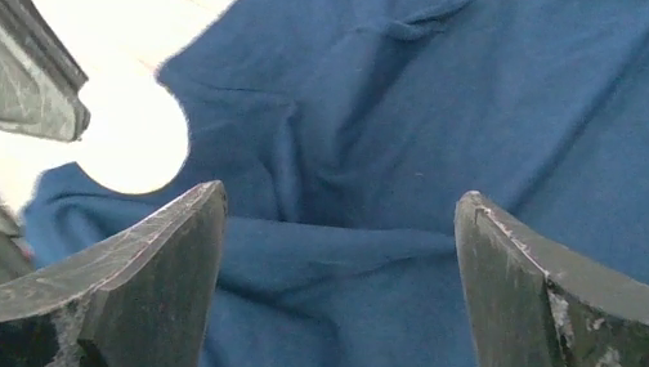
Along the camera's viewing axis, point 532,307 is 8.9 centimetres out.
The depth of point 585,19 is 31.7 centimetres.
Looking through the camera, point 562,282 is about 8.4 centimetres away.
Going straight from point 585,19 to point 146,159 covers 26.4 centimetres.
Straight-line distance, point 502,350 to point 562,282: 2.8 centimetres.
Relative to the camera, point 502,350 sits at a depth of 10.6 centimetres.
Between point 468,363 and point 146,159, the lens is nearest to point 146,159.
